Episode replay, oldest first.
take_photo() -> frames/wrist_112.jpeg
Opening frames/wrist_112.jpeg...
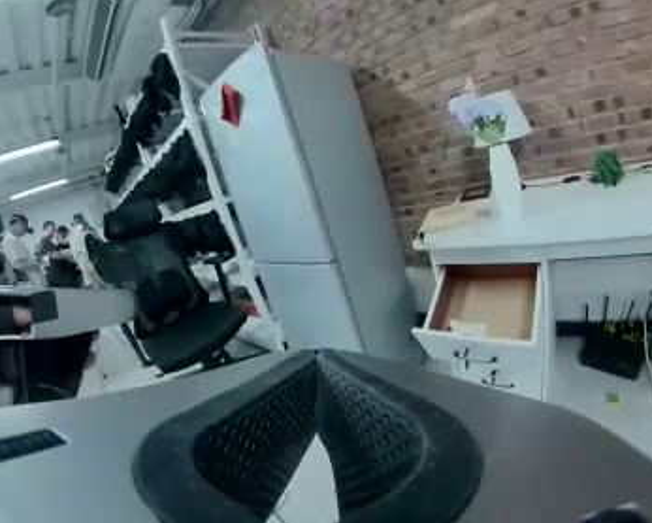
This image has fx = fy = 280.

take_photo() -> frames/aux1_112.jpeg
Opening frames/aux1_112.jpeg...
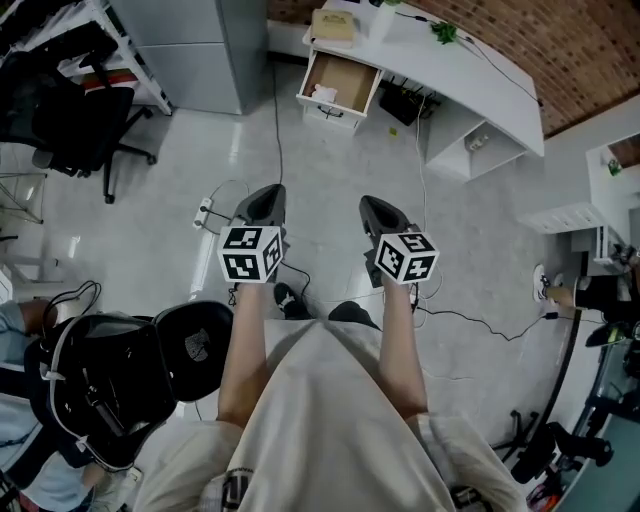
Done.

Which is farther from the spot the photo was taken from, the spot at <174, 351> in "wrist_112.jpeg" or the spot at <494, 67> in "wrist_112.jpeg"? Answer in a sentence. My answer is the spot at <174, 351> in "wrist_112.jpeg".
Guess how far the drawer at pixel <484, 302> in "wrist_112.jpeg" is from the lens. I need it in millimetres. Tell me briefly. Roughly 773mm from the viewpoint.
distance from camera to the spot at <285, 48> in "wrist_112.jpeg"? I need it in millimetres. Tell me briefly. Approximately 1226mm.
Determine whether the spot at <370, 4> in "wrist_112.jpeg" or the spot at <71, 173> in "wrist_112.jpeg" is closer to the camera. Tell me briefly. The spot at <370, 4> in "wrist_112.jpeg", by the look of it.
